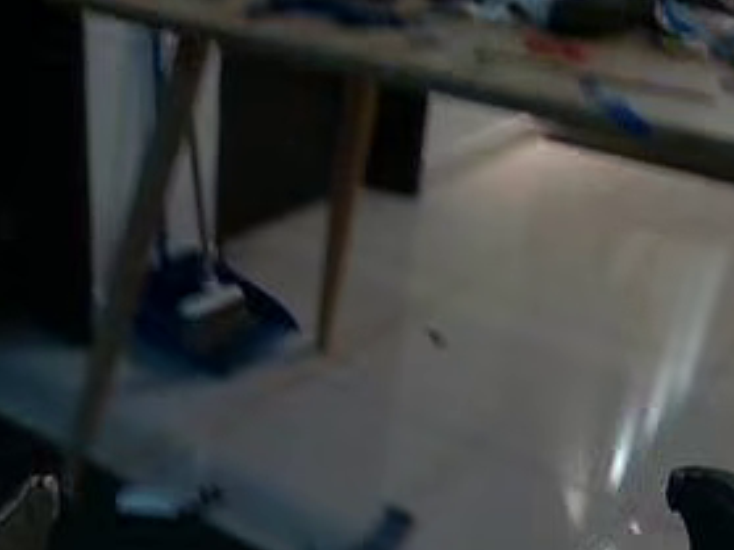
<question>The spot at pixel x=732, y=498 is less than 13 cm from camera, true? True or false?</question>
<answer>True.</answer>
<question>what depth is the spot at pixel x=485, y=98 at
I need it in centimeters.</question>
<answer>I'd estimate 93.7 cm.</answer>
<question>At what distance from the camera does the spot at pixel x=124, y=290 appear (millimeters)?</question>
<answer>It's 1300 mm away.</answer>
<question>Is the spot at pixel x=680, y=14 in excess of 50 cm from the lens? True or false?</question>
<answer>True.</answer>
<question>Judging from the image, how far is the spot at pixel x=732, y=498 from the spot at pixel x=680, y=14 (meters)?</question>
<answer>My estimate is 1.111 m.</answer>
